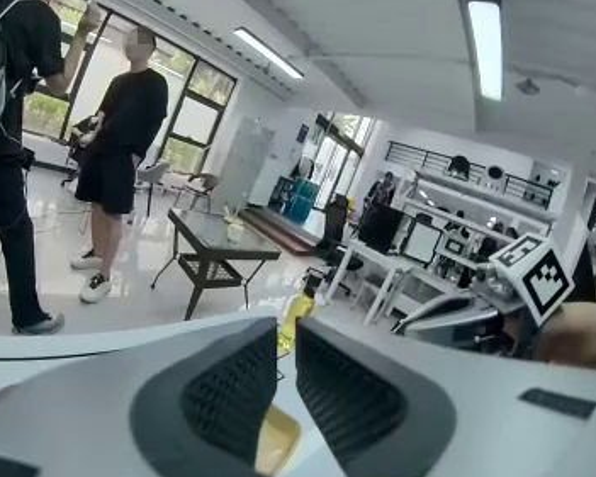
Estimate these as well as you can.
what depth is the point at x=175, y=150 at
Report lengths in metres.
Answer: 4.23 metres.
what depth is the point at x=471, y=16 at
Report lengths in metres.
Answer: 1.05 metres.
what depth is the point at x=286, y=172 at
Report lengths in metres.
Answer: 5.40 metres.
